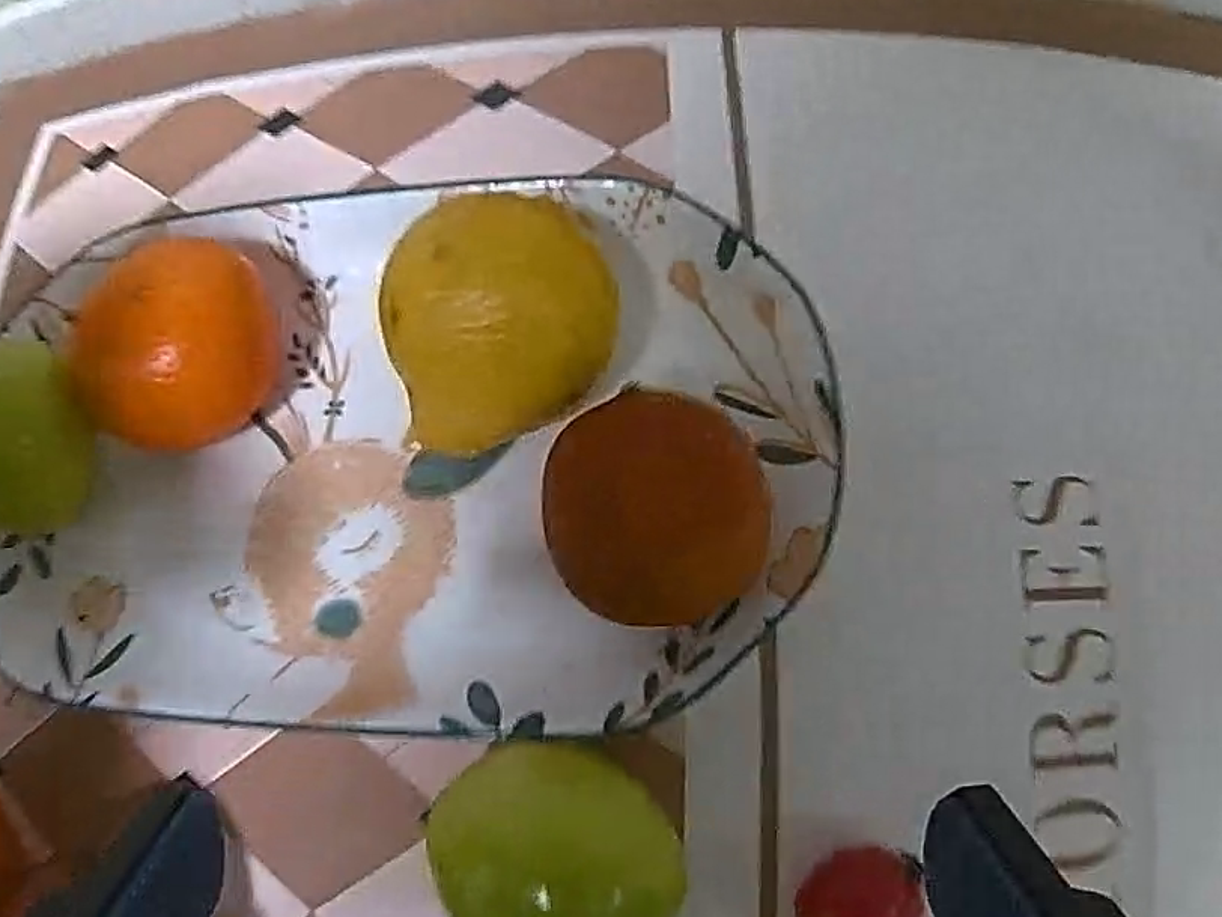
If the image were rotated 90 degrees counterclockwise, would the green apple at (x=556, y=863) be above or below the orange at (x=179, y=345)?
[A] below [B] above
B

Sliding the orange at (x=179, y=345) straight sideways in the image until it meets the green apple, which direction would it travel: right or left?
[A] left [B] right
B

When handing tools across in bottom-to-top image order, which of the green apple or the orange at (x=179, y=345) passes over last?
[A] the orange [B] the green apple
A

